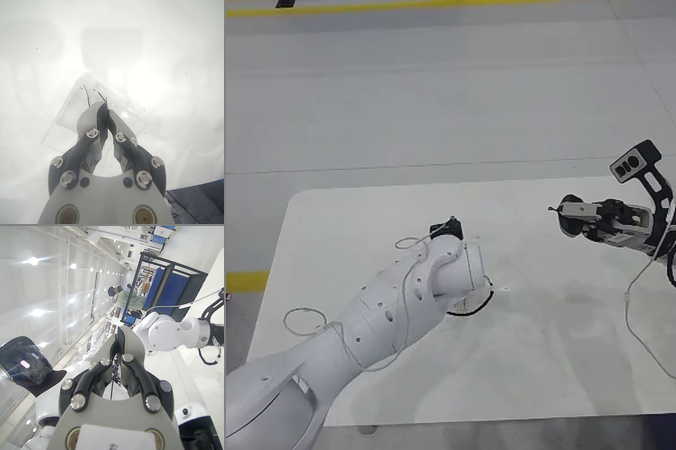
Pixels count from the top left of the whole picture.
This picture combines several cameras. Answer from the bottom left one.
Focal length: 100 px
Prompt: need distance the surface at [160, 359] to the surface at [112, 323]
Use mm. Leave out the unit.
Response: 4175

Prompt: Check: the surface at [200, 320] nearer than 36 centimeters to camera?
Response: Yes

